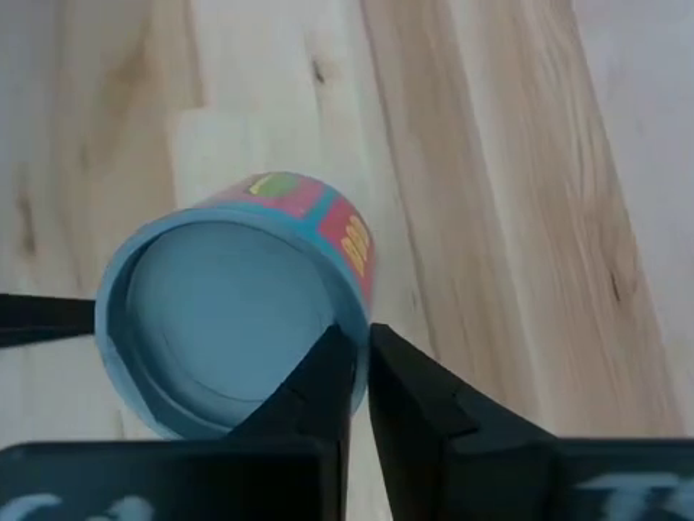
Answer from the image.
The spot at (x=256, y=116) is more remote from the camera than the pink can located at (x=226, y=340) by 7.9 centimetres.
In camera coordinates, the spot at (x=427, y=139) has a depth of 17.7 centimetres.
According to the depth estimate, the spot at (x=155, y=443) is 3.5 centimetres from the camera.
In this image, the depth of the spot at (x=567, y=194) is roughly 16.7 centimetres.
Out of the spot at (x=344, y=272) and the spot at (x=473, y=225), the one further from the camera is the spot at (x=473, y=225).
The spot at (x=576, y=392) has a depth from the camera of 16.1 centimetres.
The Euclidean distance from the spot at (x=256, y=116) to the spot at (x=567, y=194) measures 12.0 centimetres.
